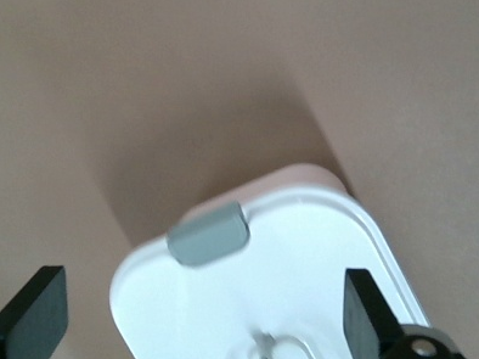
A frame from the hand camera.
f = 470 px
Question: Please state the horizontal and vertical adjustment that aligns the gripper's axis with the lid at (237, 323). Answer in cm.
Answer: 1 to the right, 12 down

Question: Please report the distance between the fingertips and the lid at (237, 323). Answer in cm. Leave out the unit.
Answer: 24

